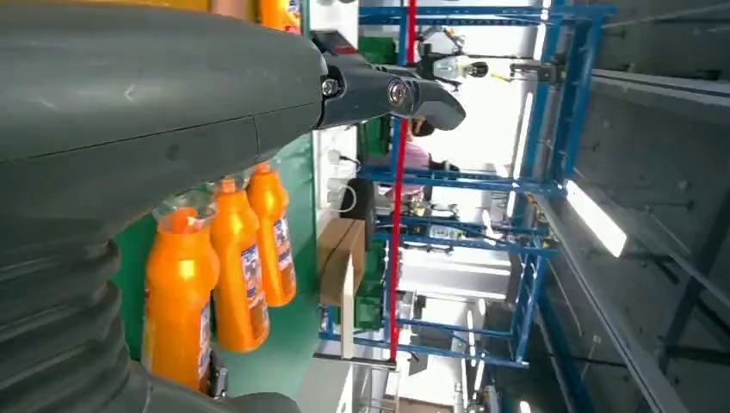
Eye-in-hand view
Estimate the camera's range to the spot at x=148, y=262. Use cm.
It's about 39.9 cm away.

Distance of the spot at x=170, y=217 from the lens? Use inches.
Somewhere near 15.8 in.

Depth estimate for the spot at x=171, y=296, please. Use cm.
That's 39.4 cm.

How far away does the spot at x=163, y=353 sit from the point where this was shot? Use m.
0.406 m, roughly.

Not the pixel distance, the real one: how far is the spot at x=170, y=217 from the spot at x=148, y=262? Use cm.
roughly 5.5 cm

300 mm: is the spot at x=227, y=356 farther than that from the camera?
yes

